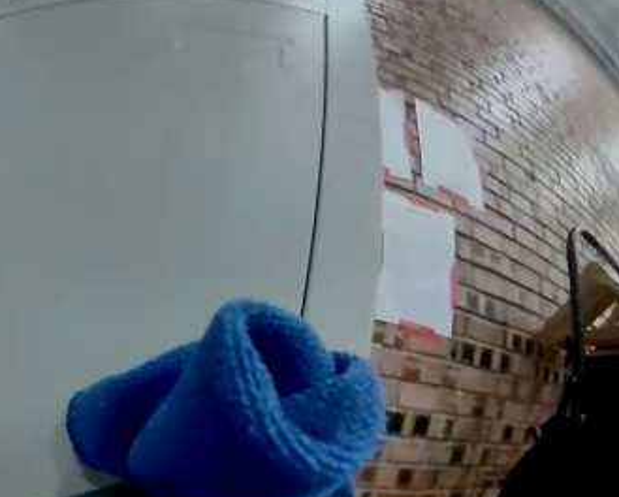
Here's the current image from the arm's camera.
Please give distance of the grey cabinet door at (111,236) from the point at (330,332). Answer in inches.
3.7in or so.
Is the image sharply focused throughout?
No, the image appears somewhat soft and blurry.
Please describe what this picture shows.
The picture shows a rolled or folded blue fabric item in front of a pale, flat panel, with sheets of paper taped to a brick-patterned wall and a dark item near wooden hangers on the right.
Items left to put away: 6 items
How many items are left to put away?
There are 6 items left to put away.
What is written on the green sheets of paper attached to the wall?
The sheets are white, not green.
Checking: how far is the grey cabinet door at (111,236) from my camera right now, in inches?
3.8in.
